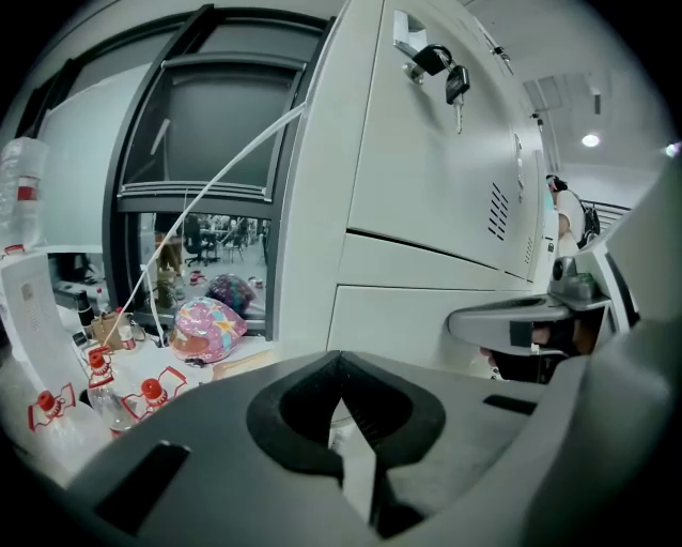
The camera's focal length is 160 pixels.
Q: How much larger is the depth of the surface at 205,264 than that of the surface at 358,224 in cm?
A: about 96.9cm
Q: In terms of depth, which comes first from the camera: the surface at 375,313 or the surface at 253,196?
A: the surface at 375,313
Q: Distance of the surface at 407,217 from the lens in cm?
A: about 9.5cm
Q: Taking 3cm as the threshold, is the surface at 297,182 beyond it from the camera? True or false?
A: true
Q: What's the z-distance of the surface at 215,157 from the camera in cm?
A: about 63.7cm
